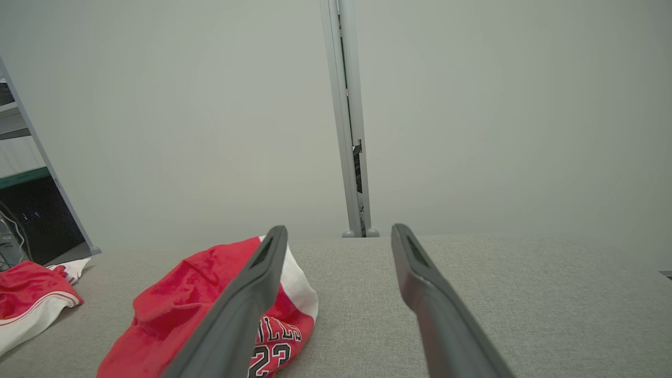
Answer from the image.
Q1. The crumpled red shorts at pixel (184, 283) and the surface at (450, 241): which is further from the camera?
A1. The surface at (450, 241) lies farther out.

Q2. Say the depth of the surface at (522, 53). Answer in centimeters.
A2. It's roughly 55.1 centimeters from the lens.

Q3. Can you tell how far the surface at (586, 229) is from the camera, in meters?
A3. That's 0.669 meters.

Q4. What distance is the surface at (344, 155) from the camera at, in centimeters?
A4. Roughly 69.0 centimeters from the viewpoint.

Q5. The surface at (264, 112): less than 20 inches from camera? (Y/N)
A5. N

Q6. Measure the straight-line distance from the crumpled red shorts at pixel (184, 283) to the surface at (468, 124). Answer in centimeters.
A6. About 65.9 centimeters apart.

